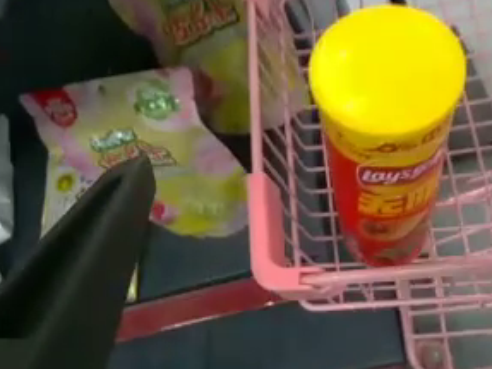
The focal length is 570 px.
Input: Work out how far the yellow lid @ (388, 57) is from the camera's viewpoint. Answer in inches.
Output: 9.7 in from the camera.
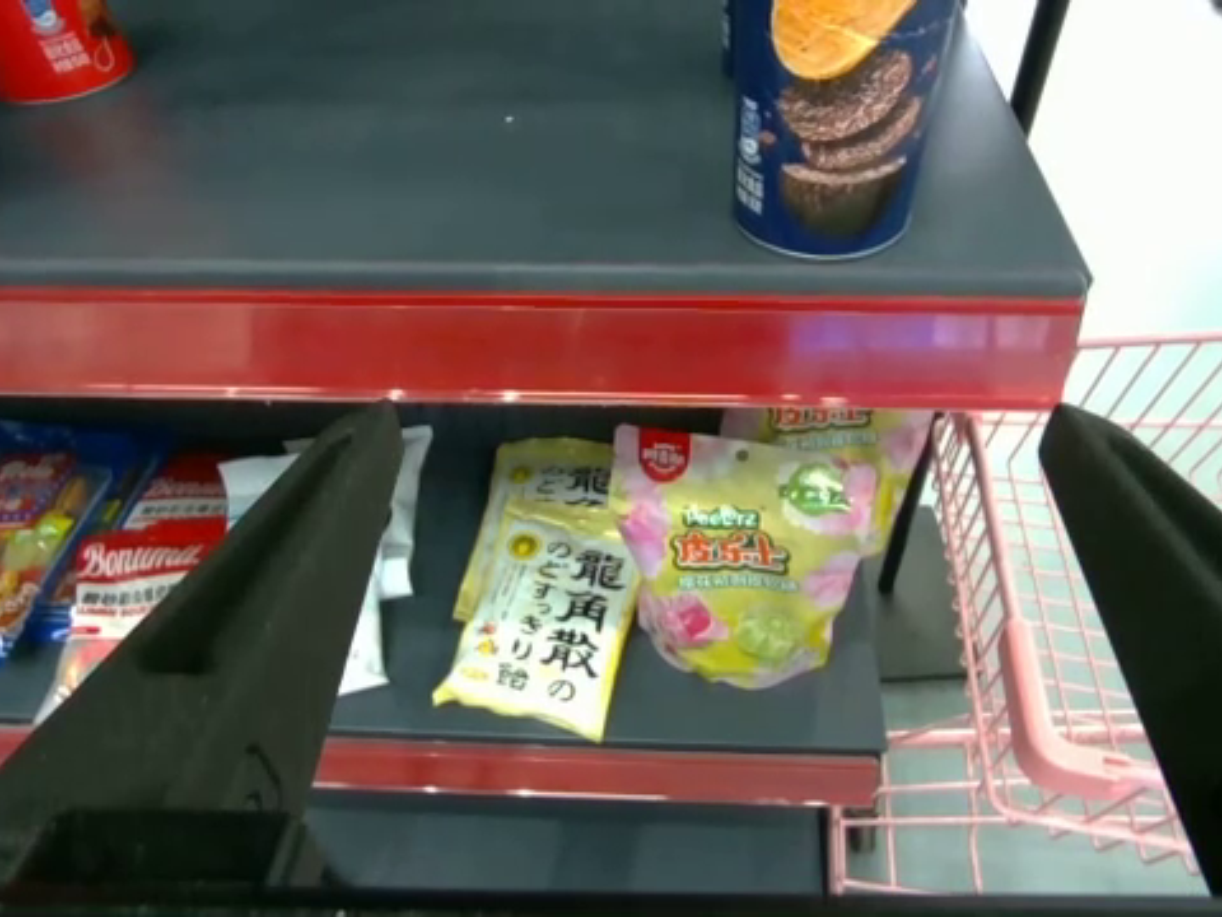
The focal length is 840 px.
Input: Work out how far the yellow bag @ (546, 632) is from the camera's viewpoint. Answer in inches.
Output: 25.1 in from the camera.
